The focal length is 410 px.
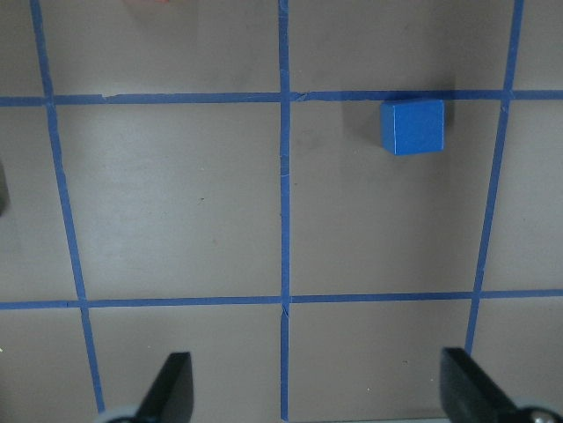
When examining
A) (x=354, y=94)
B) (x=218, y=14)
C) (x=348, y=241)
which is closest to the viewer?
(x=218, y=14)

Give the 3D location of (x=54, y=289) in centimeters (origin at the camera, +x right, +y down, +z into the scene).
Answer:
(-27.3, 9.3, 48.8)

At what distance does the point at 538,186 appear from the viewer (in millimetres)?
466

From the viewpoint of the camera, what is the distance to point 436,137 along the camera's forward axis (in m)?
0.396

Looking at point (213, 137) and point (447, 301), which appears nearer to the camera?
point (213, 137)

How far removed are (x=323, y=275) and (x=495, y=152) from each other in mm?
238

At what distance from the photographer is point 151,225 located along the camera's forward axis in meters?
0.467

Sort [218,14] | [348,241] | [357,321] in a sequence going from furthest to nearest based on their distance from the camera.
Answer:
1. [357,321]
2. [348,241]
3. [218,14]

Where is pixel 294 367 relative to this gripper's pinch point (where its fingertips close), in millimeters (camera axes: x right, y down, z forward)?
(2, 143, 370)

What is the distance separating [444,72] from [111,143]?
14.16 inches

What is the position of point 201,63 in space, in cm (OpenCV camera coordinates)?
(-8.4, -15.1, 41.7)

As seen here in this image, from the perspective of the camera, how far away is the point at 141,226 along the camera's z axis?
0.467 m

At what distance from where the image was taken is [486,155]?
0.453 metres

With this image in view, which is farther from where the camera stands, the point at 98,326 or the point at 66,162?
the point at 98,326

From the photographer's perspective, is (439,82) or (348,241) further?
(348,241)

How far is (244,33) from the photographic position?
0.410 m

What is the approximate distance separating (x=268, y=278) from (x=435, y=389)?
0.916 feet

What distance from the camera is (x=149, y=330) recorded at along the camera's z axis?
508 mm

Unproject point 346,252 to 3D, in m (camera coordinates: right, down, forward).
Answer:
(0.074, 0.048, 0.484)

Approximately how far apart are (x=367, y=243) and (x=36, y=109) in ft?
1.274

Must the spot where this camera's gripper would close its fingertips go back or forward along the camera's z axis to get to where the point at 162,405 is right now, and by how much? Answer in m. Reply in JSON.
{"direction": "back", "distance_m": 0.048}

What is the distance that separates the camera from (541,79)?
1.412ft

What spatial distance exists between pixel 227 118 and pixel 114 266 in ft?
0.720

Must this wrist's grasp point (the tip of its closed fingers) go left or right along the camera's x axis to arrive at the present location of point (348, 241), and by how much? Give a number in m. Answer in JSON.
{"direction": "right", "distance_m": 0.065}

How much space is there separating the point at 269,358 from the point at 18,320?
31.4 cm

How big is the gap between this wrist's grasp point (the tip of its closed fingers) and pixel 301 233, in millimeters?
317

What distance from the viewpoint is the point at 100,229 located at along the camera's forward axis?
0.467 metres
